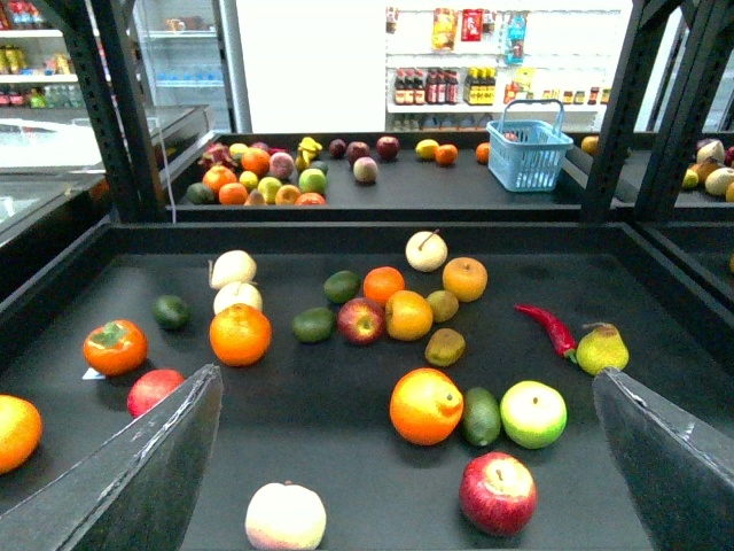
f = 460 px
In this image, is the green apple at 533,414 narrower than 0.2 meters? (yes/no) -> yes
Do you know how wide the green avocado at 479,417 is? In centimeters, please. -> 4.8 centimeters
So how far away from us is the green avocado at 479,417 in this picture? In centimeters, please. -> 58.0 centimeters
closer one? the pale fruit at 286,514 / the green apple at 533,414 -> the pale fruit
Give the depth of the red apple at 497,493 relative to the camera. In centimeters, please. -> 46.9 centimeters
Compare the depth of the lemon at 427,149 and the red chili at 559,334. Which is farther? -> the lemon
